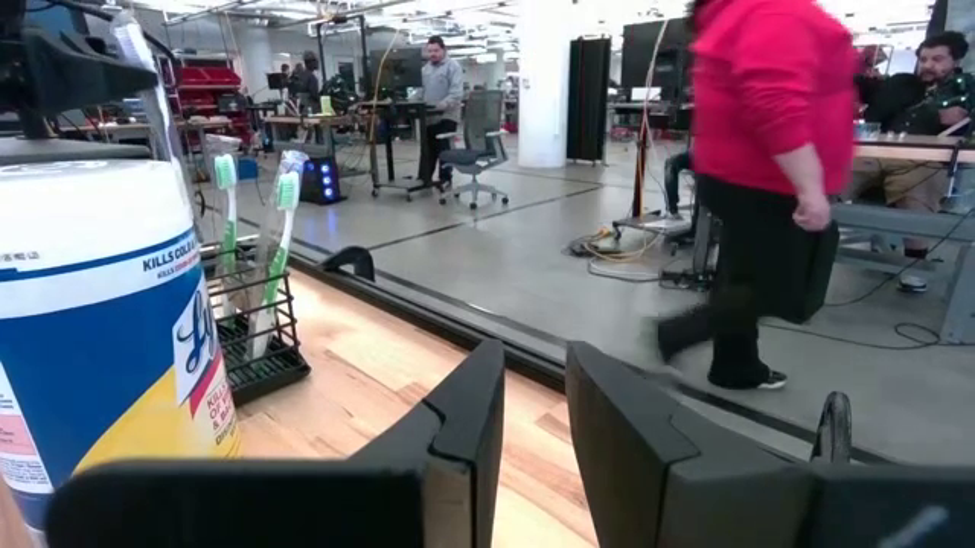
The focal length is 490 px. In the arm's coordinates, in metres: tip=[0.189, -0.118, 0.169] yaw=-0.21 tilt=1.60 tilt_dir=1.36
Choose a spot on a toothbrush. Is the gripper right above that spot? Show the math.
Toothbrush: at (290, 184)
Going straight down, the gripper lands: below the picture
Gap right in the picture ≈ -0.167 m
Gap up in the picture ≈ 0.294 m
Picture right, in the arm's axes = (cos(yaw), sin(yaw)) = (cos(-0.21), sin(-0.21)) = (0.978, -0.208)
Picture up, in the arm's axes = (-sin(yaw), cos(yaw)) = (0.208, 0.978)
Move = gap right × picture right + gap up × picture up = -0.167 × (0.978, -0.208) + 0.294 × (0.208, 0.978) = (-0.102, 0.322) m
New position = tip + move = (0.189, -0.118) + (-0.102, 0.322) = (0.087, 0.204) m
Length of the move = √((-0.102)² + 0.322²) = 0.338 m
Lined up (within 0.02 m)? 0.338 ≥ 0.02, so no
